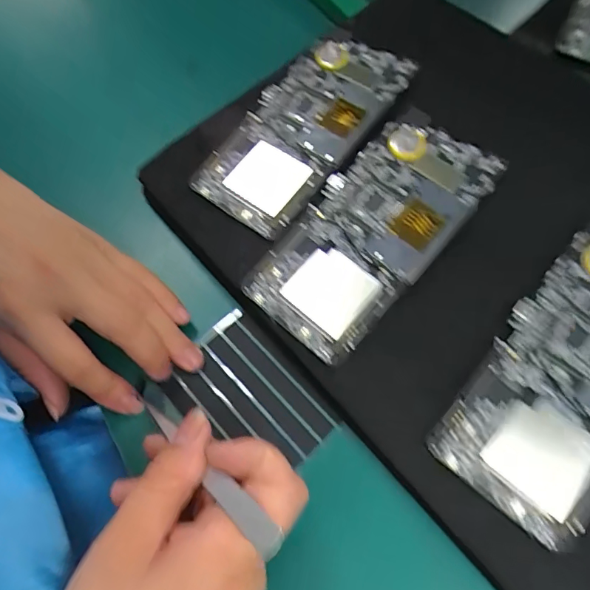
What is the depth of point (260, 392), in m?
0.27
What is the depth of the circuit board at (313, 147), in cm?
30.8
